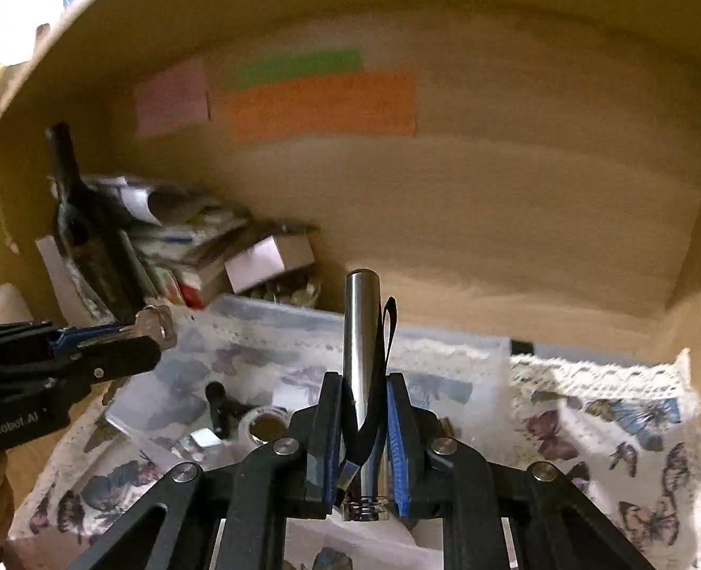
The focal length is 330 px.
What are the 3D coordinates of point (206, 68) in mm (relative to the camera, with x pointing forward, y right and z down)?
(293, -168, -254)

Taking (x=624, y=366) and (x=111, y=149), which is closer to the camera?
(x=624, y=366)

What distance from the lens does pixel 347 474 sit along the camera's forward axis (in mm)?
91

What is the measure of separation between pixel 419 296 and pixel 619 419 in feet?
0.83

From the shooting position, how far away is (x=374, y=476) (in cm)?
9.4

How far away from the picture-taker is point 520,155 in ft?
0.82

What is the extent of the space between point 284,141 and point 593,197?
31.5 centimetres

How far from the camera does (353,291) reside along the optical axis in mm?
134

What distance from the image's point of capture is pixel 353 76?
0.26 m

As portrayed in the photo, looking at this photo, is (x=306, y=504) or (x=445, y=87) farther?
(x=445, y=87)

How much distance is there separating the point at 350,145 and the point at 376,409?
0.869 feet

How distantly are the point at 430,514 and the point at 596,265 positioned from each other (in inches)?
12.64

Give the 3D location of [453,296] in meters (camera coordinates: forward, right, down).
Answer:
(0.348, 0.112, 0.012)

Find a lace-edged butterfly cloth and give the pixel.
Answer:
(607,431)

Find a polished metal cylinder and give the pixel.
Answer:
[364, 356]

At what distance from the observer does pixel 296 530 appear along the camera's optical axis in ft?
0.56

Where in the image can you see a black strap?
(387, 346)

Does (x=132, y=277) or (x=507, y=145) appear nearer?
(x=507, y=145)

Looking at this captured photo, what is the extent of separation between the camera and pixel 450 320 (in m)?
0.36

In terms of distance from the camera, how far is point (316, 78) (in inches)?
10.74
